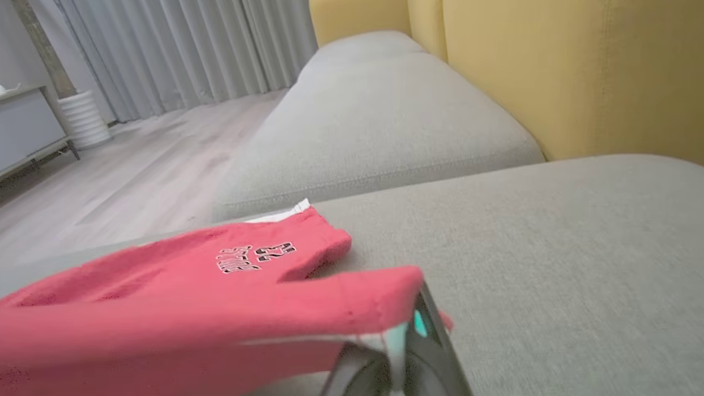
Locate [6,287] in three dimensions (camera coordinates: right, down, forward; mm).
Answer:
(-365, 95, 438)

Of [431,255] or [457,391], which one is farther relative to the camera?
[431,255]

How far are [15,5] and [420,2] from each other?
273.7cm

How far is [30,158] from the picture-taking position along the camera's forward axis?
2.525 meters

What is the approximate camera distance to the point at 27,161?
2501 millimetres

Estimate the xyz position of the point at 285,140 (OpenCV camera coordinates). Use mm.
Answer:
(-121, -104, 779)

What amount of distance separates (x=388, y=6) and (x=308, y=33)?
3.815ft

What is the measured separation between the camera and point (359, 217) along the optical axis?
1.289 feet

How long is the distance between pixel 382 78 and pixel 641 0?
72.2cm

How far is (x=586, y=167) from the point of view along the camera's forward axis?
1.358 ft

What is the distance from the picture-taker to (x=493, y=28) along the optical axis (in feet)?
2.867

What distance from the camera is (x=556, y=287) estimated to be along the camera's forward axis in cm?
24.6

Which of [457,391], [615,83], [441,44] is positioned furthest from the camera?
[441,44]

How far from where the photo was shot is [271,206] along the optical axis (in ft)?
2.070

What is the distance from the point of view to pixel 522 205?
0.354 metres

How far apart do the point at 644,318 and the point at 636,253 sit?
0.223ft

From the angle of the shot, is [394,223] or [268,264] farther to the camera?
[394,223]

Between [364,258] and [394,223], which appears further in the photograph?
[394,223]

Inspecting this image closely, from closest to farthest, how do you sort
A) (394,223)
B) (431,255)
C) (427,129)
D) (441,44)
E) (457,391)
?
(457,391)
(431,255)
(394,223)
(427,129)
(441,44)

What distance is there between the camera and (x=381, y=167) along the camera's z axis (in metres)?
0.619

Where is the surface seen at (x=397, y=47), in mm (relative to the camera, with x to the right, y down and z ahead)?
(190, -611, 1720)

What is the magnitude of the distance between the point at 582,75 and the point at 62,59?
3959 millimetres

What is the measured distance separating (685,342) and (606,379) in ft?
0.177
